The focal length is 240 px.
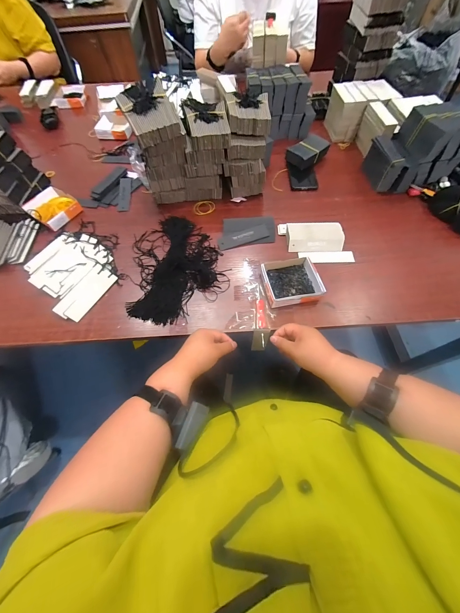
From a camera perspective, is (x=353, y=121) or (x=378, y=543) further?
(x=353, y=121)

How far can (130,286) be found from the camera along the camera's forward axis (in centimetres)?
54.7

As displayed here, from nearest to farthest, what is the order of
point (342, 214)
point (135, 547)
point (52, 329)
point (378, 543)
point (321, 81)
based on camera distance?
1. point (378, 543)
2. point (135, 547)
3. point (52, 329)
4. point (342, 214)
5. point (321, 81)

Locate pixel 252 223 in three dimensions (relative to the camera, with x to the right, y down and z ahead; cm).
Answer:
(5.7, -21.4, 62.4)

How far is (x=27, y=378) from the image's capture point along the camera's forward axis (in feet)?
4.487

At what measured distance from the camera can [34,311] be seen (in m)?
0.531

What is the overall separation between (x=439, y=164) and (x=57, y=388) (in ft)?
5.283

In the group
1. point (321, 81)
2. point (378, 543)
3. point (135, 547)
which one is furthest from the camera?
point (321, 81)

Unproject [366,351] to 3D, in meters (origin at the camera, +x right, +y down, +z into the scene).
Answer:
(0.695, 0.230, 1.238)

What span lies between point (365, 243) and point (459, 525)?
1.792 feet

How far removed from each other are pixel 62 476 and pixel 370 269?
643 mm

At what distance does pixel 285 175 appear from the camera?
72.0cm

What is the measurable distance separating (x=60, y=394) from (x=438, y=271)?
4.762 feet

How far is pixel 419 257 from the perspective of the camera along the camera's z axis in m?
0.553

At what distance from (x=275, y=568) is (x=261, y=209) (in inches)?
26.68

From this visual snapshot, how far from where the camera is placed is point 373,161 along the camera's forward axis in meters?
0.690

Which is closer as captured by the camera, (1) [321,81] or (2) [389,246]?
(2) [389,246]

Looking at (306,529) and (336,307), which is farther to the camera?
(336,307)

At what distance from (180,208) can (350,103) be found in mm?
600

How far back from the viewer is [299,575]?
159 mm

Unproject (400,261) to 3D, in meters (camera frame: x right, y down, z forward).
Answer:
(0.387, -0.103, 0.552)

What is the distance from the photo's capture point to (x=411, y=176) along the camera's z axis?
0.651 metres

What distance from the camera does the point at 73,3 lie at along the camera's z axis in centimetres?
142.5
